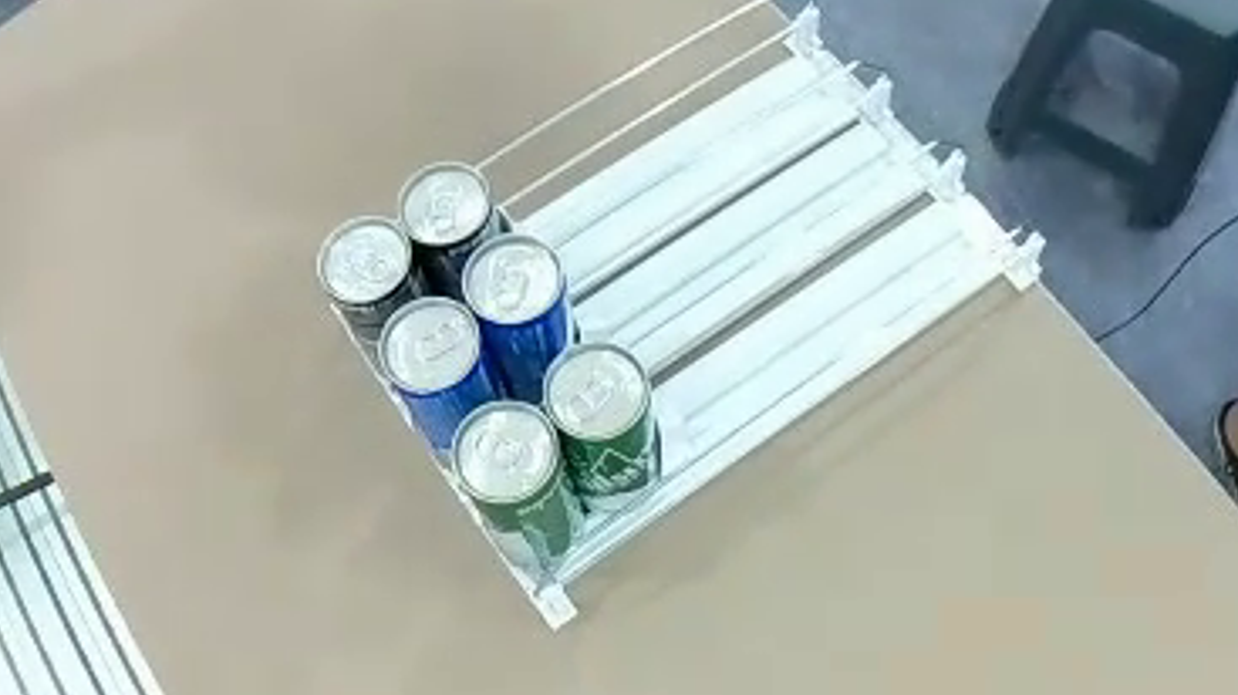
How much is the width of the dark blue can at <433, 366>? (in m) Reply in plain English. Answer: The true width of the dark blue can at <433, 366> is 0.047 meters.
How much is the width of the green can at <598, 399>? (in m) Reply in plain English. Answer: The true width of the green can at <598, 399> is 0.045 meters.
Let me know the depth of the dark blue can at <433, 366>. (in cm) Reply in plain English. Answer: Looking through the camera, the dark blue can at <433, 366> is about 58.3 centimeters away.
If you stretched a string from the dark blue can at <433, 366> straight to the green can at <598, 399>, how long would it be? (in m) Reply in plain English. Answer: The green can at <598, 399> lies at a distance from the dark blue can at <433, 366> of about 0.085 meters.
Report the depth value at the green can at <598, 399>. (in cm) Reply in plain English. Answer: From where the picture was taken, the green can at <598, 399> is about 58.1 centimeters away.
